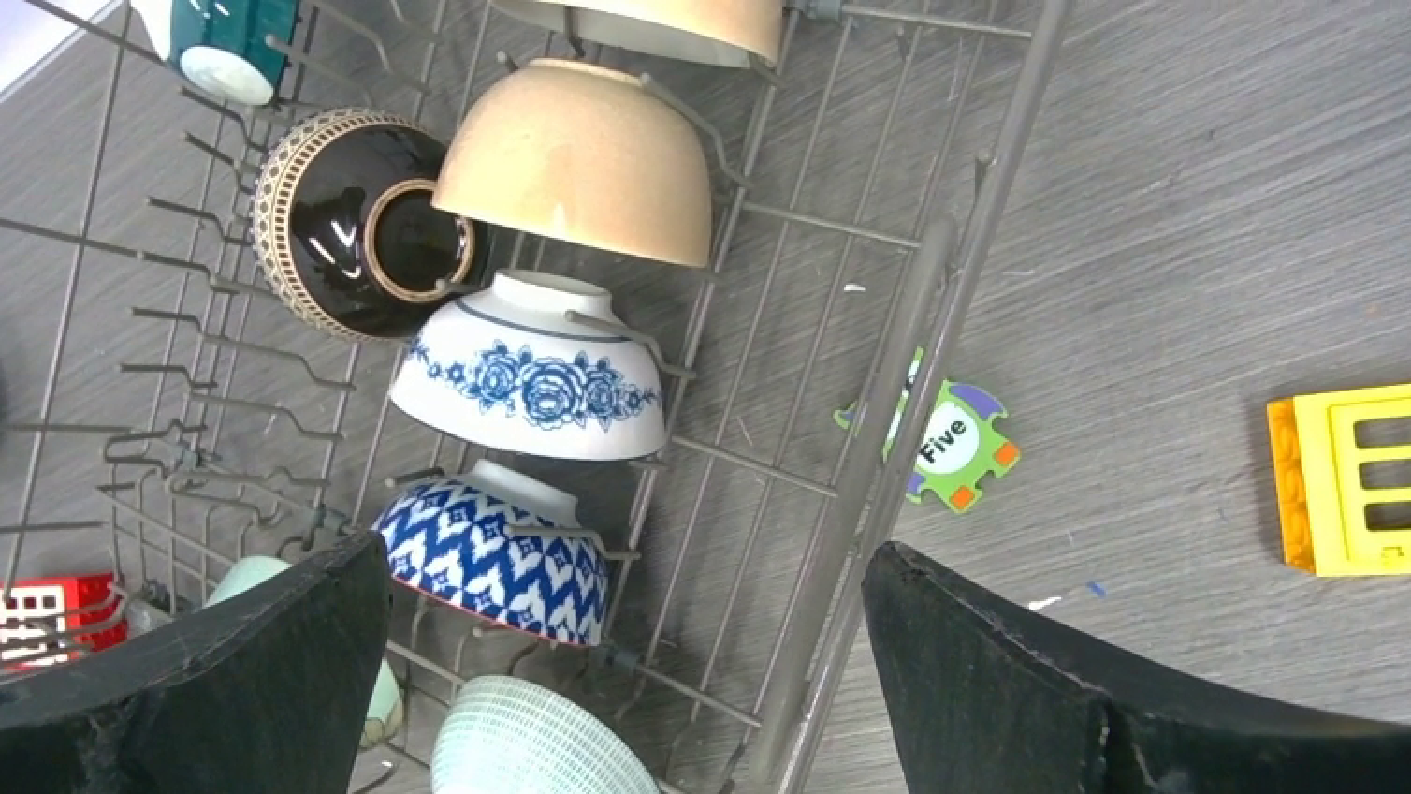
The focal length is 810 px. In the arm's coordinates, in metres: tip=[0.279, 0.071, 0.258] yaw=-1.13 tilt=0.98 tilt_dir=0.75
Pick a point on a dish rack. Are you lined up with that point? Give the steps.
Dish rack: pixel (747, 646)
Going straight down, the gripper lands at: (854, 515)
Offset right in the image ≈ -0.053 m
Offset up in the image ≈ -0.065 m
Image right, in the arm's axes = (cos(yaw), sin(yaw)) = (cos(-1.13), sin(-1.13)) = (0.427, -0.904)
Image up, in the arm's axes = (-sin(yaw), cos(yaw)) = (0.904, 0.427)
Move = offset right * image right + offset up * image up = -0.053 * (0.427, -0.904) + (-0.065) * (0.904, 0.427) = (-0.081, 0.020) m
Goal = tip + move = (0.279, 0.071) + (-0.081, 0.020) = (0.198, 0.091) m
Length of the move = sqrt((-0.081)^2 + 0.020^2) = 0.083 m
Lined up (within 0.02 m)? 0.083 >= 0.02, so no
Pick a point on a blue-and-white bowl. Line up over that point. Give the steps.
Blue-and-white bowl: pixel (526, 581)
Going straight down, the gripper lands at: (854, 515)
Offset right in the image ≈ -0.108 m
Offset up in the image ≈ -0.023 m
Image right, in the arm's axes = (cos(yaw), sin(yaw)) = (cos(-1.13), sin(-1.13)) = (0.427, -0.904)
Image up, in the arm's axes = (-sin(yaw), cos(yaw)) = (0.904, 0.427)
Move = offset right * image right + offset up * image up = -0.108 * (0.427, -0.904) + (-0.023) * (0.904, 0.427) = (-0.067, 0.088) m
Goal = tip + move = (0.279, 0.071) + (-0.067, 0.088) = (0.212, 0.159) m
Length of the move = sqrt((-0.067)^2 + 0.088^2) = 0.111 m
Lined up to begin with (within 0.02 m)? 0.111 >= 0.02, so no
